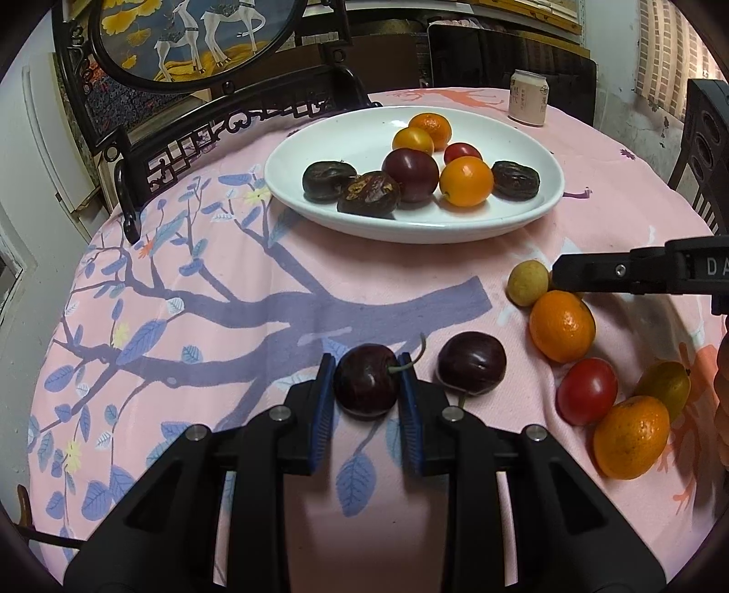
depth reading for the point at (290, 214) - 206 mm.
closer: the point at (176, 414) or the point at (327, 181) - The point at (176, 414).
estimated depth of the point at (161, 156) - 272 mm.
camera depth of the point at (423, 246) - 175 mm.
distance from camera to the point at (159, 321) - 162 mm.
